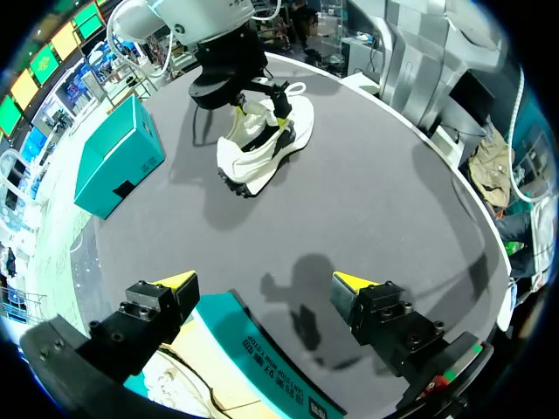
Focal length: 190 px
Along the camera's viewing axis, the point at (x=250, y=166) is 0.330m out.
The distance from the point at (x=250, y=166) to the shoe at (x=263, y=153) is 0.034m.
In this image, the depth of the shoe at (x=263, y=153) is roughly 0.325m.
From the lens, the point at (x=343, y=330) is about 0.249m away.
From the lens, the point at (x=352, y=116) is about 0.425m away.
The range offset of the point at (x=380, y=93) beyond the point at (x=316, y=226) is 0.366m.
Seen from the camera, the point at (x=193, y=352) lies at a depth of 0.252m.
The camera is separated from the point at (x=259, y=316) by 0.278m.
